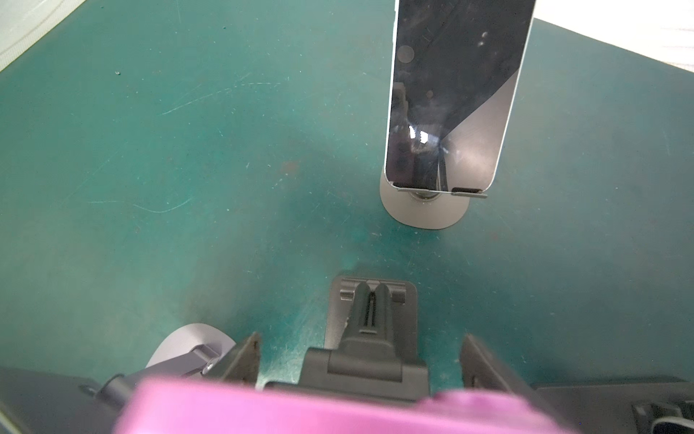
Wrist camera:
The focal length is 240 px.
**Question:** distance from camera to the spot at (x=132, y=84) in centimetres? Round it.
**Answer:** Roughly 29 cm.

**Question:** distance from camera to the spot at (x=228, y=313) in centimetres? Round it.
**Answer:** Roughly 20 cm.

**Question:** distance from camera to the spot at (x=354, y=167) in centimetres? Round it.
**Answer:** Roughly 24 cm.

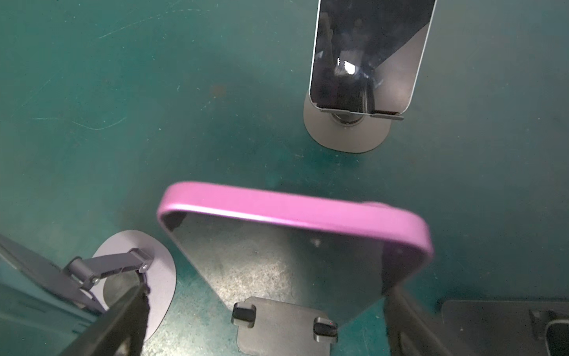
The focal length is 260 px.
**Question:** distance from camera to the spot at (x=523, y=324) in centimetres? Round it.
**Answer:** Roughly 21 cm.

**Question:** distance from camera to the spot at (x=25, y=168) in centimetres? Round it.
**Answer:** Roughly 25 cm.

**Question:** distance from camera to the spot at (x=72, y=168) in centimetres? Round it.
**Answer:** Roughly 25 cm.

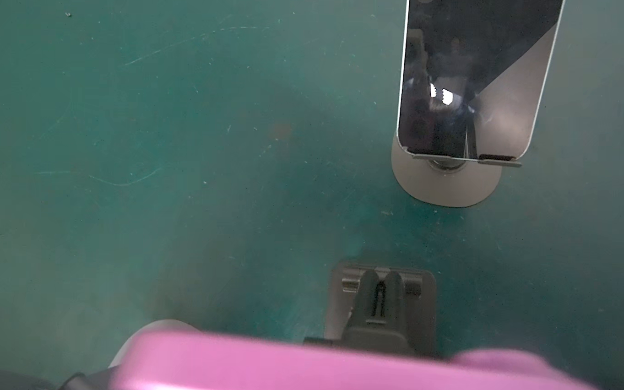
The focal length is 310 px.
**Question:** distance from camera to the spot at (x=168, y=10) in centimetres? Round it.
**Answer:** Roughly 33 cm.

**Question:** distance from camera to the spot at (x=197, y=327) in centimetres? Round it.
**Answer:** Roughly 23 cm.

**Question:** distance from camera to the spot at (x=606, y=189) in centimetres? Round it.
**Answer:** Roughly 19 cm.

